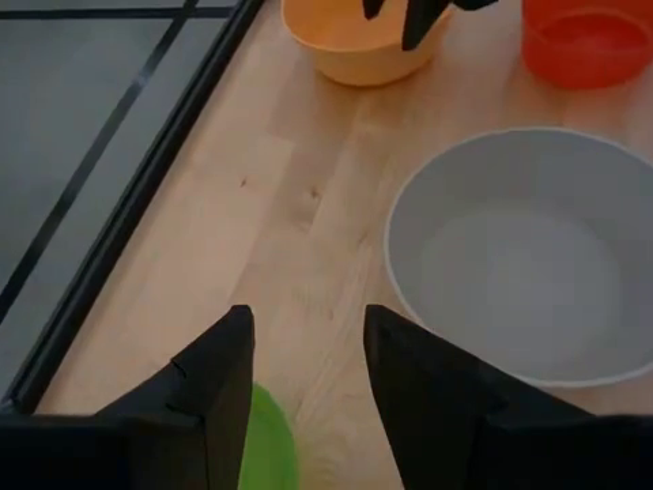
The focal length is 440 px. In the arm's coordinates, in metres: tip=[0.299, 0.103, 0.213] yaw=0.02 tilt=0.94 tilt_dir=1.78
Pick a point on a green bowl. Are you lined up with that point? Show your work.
Green bowl: pixel (267, 438)
Where the gripper would land if it went straight down: (375, 449)
Gap right in the image ≈ -0.072 m
Gap up in the image ≈ 0.008 m
Image right, in the arm's axes = (cos(yaw), sin(yaw)) = (cos(0.02), sin(0.02)) = (1.000, 0.020)
Image up, in the arm's axes = (-sin(yaw), cos(yaw)) = (-0.020, 1.000)
Move = gap right × image right + gap up × image up = -0.072 × (1.000, 0.020) + 0.008 × (-0.020, 1.000) = (-0.072, 0.007) m
Target = tip + move = (0.299, 0.103) + (-0.072, 0.007) = (0.227, 0.110) m
Distance to move = √((-0.072)² + 0.007²) = 0.072 m
Lined up (within 0.02 m)? 0.072 ≥ 0.02, so no
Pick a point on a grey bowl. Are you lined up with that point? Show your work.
Grey bowl: pixel (548, 259)
Where the gripper would land if it went straight down: (375, 449)
Gap right in the image ≈ 0.134 m
Gap up in the image ≈ 0.113 m
Image right, in the arm's axes = (cos(yaw), sin(yaw)) = (cos(0.02), sin(0.02)) = (1.000, 0.020)
Image up, in the arm's axes = (-sin(yaw), cos(yaw)) = (-0.020, 1.000)
Move = gap right × image right + gap up × image up = 0.134 × (1.000, 0.020) + 0.113 × (-0.020, 1.000) = (0.132, 0.116) m
Target = tip + move = (0.299, 0.103) + (0.132, 0.116) = (0.431, 0.219) m
Distance to move = √(0.132² + 0.116²) = 0.176 m
Lined up (within 0.02 m)? 0.176 ≥ 0.02, so no
